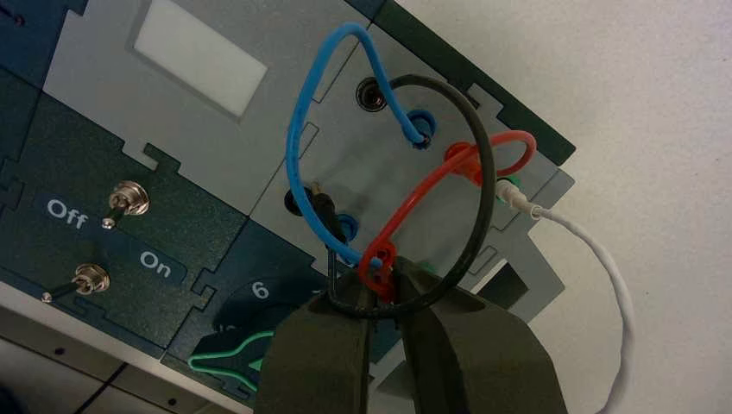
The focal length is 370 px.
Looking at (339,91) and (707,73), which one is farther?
(707,73)

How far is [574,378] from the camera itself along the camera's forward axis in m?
0.308

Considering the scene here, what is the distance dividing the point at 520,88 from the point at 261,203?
0.168 meters

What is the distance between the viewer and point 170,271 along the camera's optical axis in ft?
0.597

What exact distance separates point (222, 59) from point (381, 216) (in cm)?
9.3

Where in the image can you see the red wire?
(425, 185)

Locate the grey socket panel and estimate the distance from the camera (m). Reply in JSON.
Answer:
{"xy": [344, 185], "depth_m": 0.162}

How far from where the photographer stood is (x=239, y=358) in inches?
6.87

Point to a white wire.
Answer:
[612,265]

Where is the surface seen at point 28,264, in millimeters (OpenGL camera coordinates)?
(-168, -28, -183)

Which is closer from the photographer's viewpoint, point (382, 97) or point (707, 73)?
point (382, 97)

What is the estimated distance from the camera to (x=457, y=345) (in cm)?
7.3

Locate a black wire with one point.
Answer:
[488,198]

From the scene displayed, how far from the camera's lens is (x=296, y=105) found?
13.6 cm

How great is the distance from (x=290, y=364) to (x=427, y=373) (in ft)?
0.157

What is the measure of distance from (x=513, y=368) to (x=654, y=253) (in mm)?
264

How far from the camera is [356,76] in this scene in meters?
0.145

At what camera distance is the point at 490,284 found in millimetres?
194

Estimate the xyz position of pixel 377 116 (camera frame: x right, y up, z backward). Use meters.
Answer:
(0.007, 0.038, -0.150)

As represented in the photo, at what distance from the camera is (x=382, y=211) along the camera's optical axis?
166 mm

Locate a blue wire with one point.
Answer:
[293, 147]
